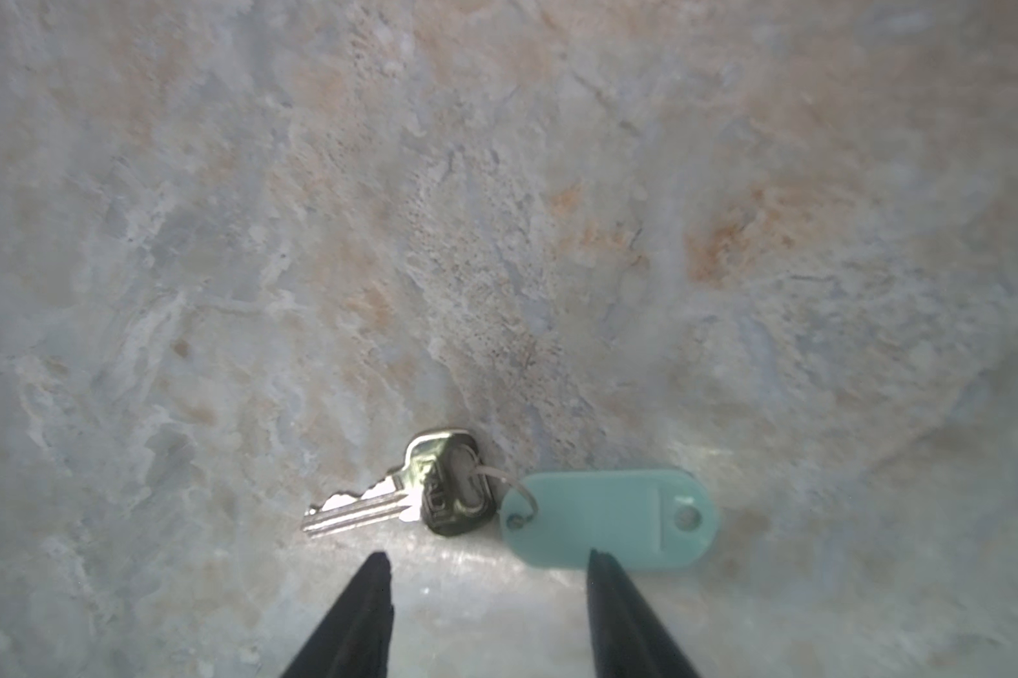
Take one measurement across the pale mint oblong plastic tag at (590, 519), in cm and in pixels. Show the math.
Actual size: about 5.2 cm
Edges: (500, 519), (719, 519)
Size in pixels = 719 - 500 = 219 px
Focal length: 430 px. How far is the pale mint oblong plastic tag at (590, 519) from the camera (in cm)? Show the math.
Distance from the camera = focal length * actual size / size in pixels = 430 * 5.2 / 219 = 10.2 cm
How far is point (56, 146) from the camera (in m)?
0.116
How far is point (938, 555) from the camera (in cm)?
9.5
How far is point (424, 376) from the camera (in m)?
0.108
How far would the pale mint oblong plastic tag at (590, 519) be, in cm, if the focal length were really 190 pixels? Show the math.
Distance from the camera = focal length * actual size / size in pixels = 190 * 5.2 / 219 = 4.5 cm
